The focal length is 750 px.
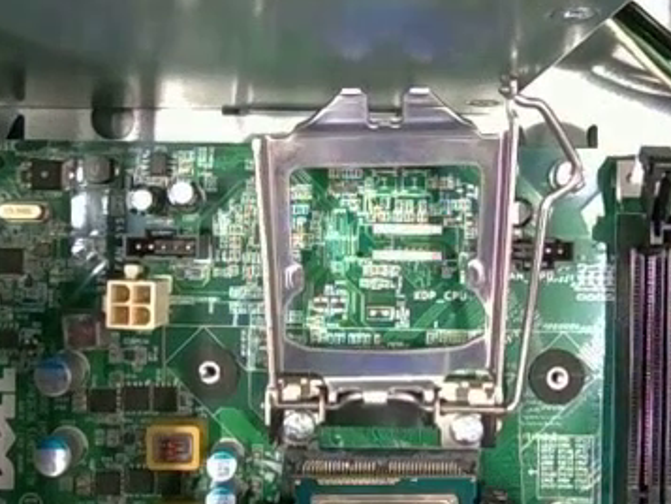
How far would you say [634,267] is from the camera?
6.15 inches

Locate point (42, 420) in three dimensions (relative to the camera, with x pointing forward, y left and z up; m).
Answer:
(0.162, 0.064, -0.037)

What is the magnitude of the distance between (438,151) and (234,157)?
4.8cm

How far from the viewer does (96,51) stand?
0.118m

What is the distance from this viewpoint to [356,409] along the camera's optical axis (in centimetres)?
15.7

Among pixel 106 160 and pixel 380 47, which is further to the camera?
pixel 106 160

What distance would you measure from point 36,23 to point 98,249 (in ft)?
0.221

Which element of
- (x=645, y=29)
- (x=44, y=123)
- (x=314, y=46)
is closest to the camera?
(x=314, y=46)

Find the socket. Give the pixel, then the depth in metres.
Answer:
[384,472], 0.156 metres

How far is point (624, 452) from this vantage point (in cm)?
15.8

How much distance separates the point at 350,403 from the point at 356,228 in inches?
1.46

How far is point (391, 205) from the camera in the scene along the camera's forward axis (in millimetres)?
161

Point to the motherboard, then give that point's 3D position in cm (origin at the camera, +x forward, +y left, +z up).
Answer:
[25,345], at (16.2, 6.7, -2.0)

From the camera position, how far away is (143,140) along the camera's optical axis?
166mm

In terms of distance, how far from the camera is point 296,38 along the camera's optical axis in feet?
0.354

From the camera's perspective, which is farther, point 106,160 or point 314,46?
point 106,160

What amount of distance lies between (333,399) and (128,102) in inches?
3.06

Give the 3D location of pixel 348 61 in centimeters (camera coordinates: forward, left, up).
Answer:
(12.2, -0.2, 3.1)

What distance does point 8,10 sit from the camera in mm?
97
